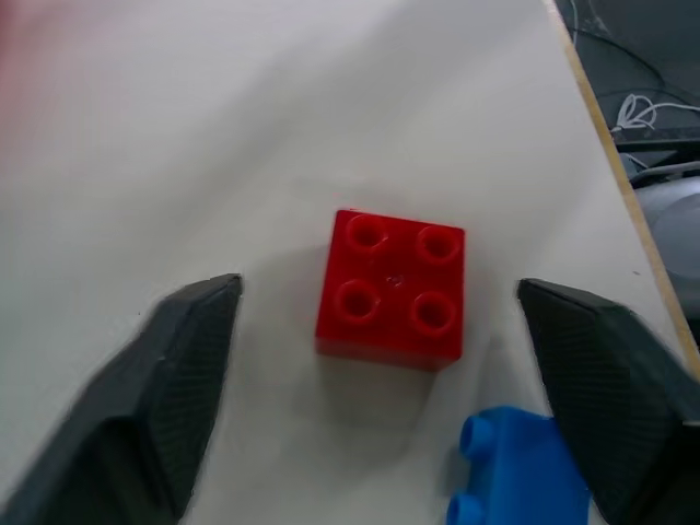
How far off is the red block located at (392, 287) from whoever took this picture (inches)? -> 3.7
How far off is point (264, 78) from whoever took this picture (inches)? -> 5.6
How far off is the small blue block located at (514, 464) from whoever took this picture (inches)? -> 3.4
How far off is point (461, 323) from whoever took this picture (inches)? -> 3.6
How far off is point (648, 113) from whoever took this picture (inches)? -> 40.7
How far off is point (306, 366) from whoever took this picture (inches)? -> 4.2
